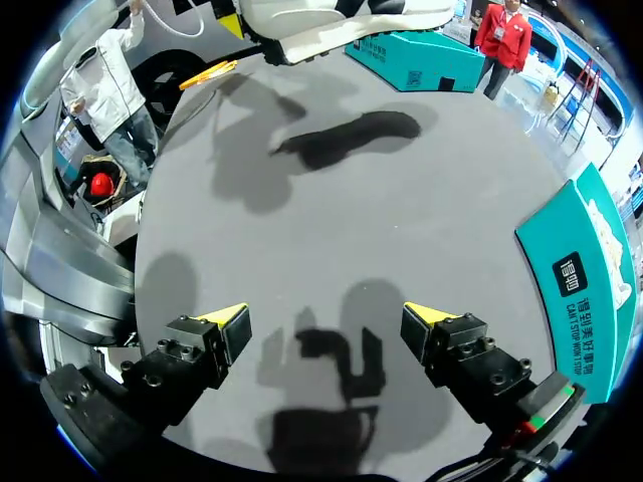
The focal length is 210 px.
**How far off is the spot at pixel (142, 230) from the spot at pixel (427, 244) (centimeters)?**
47.2 centimeters.

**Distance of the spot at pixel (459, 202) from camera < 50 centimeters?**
Yes.

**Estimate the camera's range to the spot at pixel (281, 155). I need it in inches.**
13.0 inches.

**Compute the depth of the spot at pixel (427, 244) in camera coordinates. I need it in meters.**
0.245 meters.

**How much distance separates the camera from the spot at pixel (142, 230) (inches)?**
11.5 inches.

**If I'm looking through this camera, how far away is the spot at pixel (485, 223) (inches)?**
9.8 inches.

